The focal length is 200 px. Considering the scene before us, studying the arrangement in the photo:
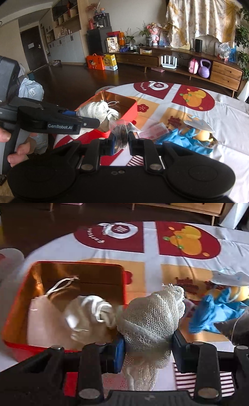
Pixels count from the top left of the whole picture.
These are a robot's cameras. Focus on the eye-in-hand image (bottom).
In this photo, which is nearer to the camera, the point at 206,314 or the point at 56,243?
the point at 206,314

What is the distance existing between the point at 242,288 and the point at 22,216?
1.917 metres

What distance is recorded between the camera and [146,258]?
50.1 cm

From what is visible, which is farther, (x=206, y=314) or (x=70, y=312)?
(x=206, y=314)

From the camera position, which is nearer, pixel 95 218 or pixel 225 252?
pixel 225 252

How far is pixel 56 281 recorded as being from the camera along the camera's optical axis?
0.402 meters

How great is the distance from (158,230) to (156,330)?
0.536 metres

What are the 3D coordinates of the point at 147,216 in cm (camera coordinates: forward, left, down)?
(171.8, -19.9, -79.1)

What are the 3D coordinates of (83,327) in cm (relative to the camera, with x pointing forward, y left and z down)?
(30.3, 6.2, 3.5)

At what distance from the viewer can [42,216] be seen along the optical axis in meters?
1.624

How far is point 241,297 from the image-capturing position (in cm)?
38.5

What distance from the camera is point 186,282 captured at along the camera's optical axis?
1.479ft

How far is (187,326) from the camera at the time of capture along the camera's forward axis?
1.189ft

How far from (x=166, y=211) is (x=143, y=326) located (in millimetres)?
1940

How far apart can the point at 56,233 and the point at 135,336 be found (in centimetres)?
154.2

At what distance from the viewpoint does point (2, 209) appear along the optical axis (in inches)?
67.31

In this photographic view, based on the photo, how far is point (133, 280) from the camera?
44.2 centimetres
